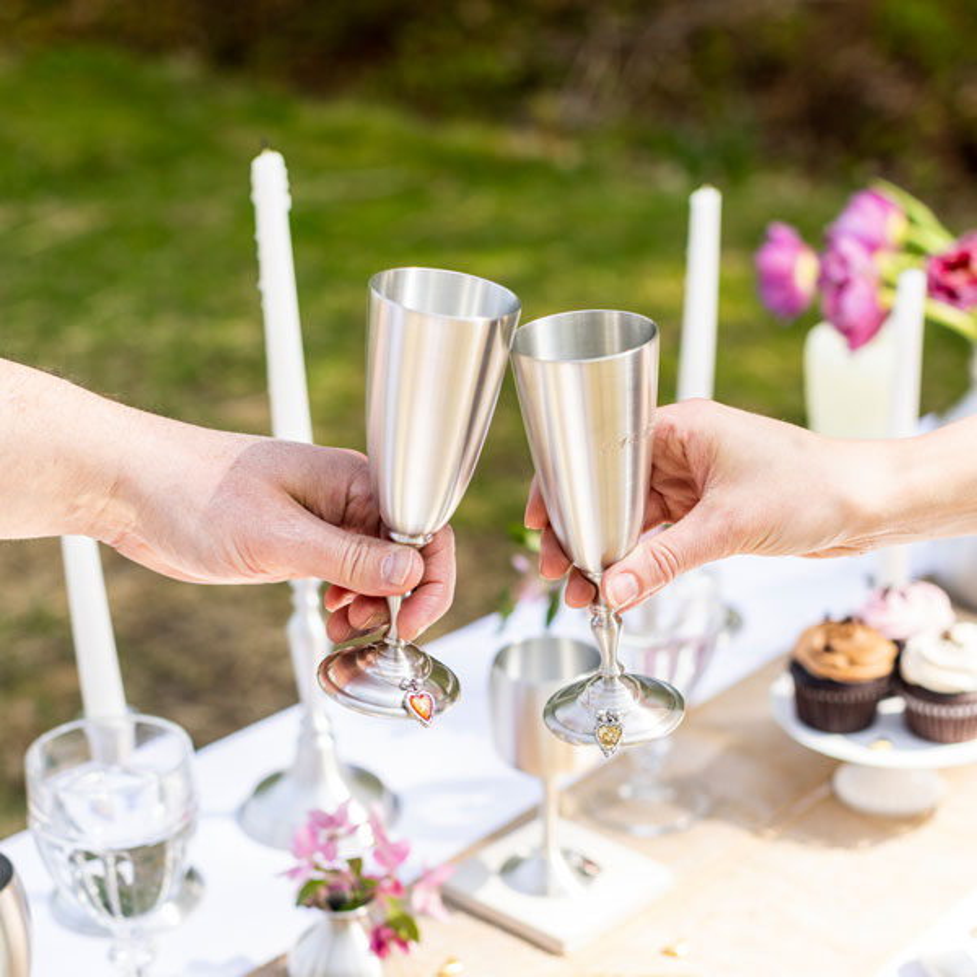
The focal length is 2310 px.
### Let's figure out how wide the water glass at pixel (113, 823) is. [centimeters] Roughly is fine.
Maybe 8 cm.

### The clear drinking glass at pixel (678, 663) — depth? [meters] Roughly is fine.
It's roughly 1.32 m from the lens.

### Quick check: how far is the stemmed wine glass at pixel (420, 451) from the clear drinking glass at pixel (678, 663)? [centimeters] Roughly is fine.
Around 33 cm.

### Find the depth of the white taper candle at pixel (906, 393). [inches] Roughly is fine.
55 in or so.

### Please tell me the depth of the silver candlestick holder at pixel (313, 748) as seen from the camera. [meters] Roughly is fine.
About 1.33 m from the camera.

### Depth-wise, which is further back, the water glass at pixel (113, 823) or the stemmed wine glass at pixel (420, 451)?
It would be the water glass.

